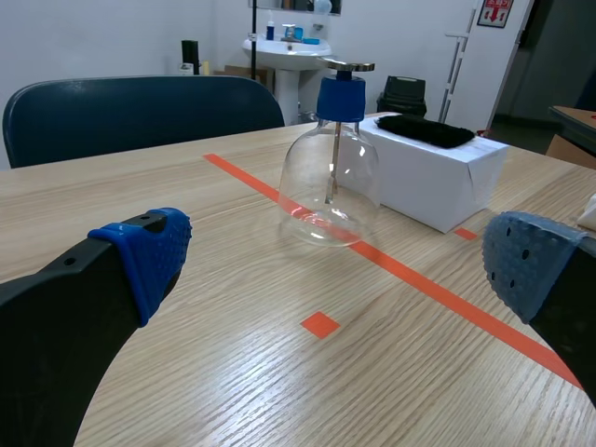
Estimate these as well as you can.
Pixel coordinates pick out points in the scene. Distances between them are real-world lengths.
Measured point to point, the spot at column 479, row 396 and the spot at column 426, row 244 are 0.17 m apart.
Of the two, the spot at column 51, row 72 and the spot at column 386, row 215, the one nearest the camera is the spot at column 386, row 215.
The scene depth at the spot at column 576, row 117 is 0.92 m.
The straight-line distance between the spot at column 576, row 117 and the spot at column 279, row 27 is 1.80 m.
Looking through the camera, the spot at column 426, row 244 is about 0.35 m away.
The nearer to the camera, of the spot at column 479, row 396 and the spot at column 279, row 27, is the spot at column 479, row 396.
The spot at column 480, row 111 sits 2.35 m from the camera.
